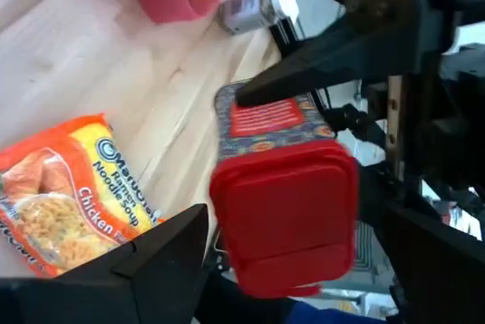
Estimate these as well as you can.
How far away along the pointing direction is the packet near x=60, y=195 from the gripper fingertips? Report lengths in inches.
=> 4.2 inches.
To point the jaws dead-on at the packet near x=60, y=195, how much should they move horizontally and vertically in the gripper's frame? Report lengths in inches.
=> 6.8 inches to the left, then 1.8 inches down.
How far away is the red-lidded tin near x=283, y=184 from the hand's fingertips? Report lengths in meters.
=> 0.020 meters.
